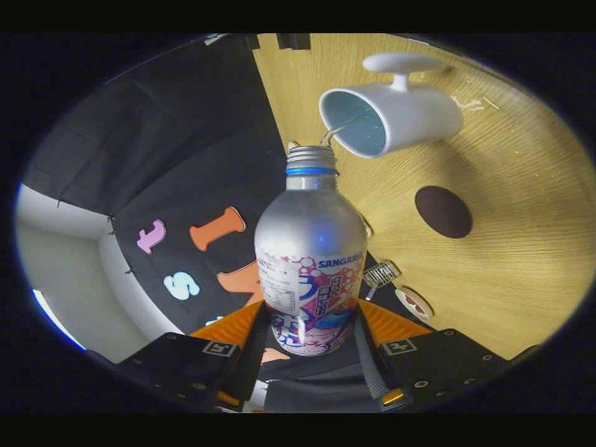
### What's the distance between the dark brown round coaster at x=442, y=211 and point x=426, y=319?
44.2 cm

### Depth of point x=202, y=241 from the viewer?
79.1 cm

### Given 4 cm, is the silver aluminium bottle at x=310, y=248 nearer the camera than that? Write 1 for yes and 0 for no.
0

